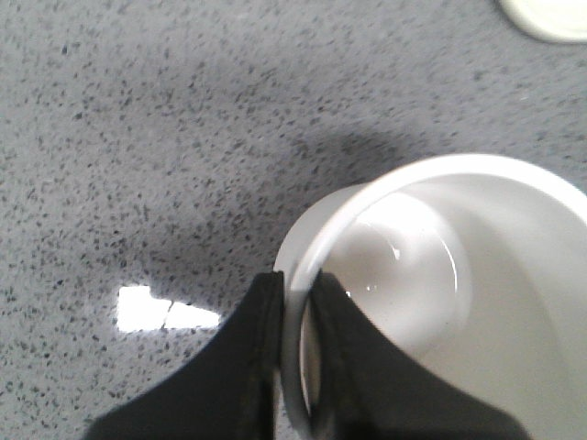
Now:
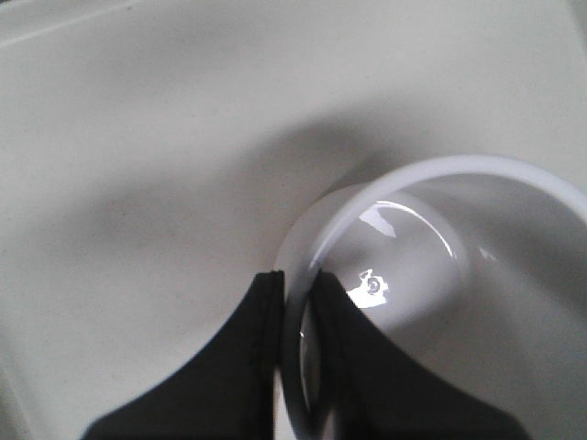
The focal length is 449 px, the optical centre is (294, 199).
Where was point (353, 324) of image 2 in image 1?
on the gripper
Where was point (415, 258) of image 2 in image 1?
out of view
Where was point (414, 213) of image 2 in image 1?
out of view
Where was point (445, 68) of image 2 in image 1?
out of view
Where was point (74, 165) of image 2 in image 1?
out of view
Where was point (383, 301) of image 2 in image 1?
out of view
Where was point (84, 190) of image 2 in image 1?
out of view
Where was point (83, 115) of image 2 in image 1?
out of view
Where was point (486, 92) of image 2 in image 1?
out of view
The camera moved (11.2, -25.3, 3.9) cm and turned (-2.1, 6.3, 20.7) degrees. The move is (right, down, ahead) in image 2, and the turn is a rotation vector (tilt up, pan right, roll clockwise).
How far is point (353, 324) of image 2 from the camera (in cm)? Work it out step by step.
Same point in image 1: it moves with the camera, so can't triangulate
Depth ~ 9.1 cm
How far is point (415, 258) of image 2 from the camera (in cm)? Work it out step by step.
Same point in image 1: out of view, so can't triangulate
Depth ~ 18.6 cm
